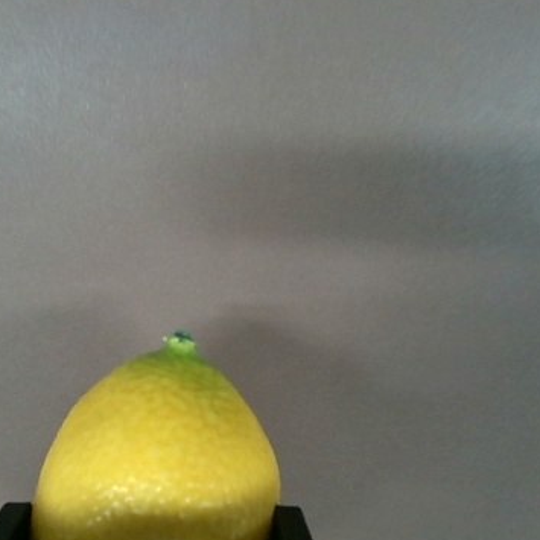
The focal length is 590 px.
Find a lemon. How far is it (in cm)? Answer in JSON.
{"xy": [155, 501], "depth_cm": 12.9}
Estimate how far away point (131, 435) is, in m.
0.137
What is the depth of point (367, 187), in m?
0.196
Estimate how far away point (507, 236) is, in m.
0.198
